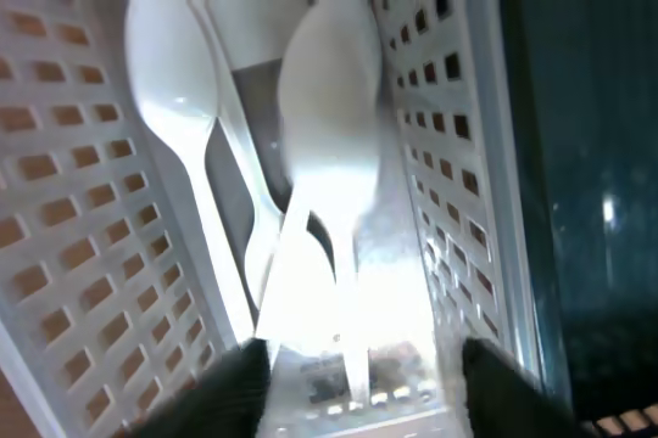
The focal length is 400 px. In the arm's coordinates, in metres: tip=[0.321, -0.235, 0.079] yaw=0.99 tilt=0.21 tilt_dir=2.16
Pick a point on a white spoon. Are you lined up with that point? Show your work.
White spoon: at (328, 110)
Going straight down, the gripper lands at: (343, 247)
Error right in the image ≈ -0.006 m
Error up in the image ≈ 0.058 m
Image right, in the arm's axes = (cos(yaw), sin(yaw)) = (cos(0.99), sin(0.99)) = (0.549, 0.836)
Image up, in the arm's axes = (-sin(yaw), cos(yaw)) = (-0.836, 0.549)
Move = error right × image right + error up × image up = -0.006 × (0.549, 0.836) + 0.058 × (-0.836, 0.549) = (-0.052, 0.027) m
New position = tip + move = (0.321, -0.235) + (-0.052, 0.027) = (0.269, -0.208) m
Length of the move = √((-0.052)² + 0.027²) = 0.059 m
Lined up (within 0.02 m)? 0.059 ≥ 0.02, so no
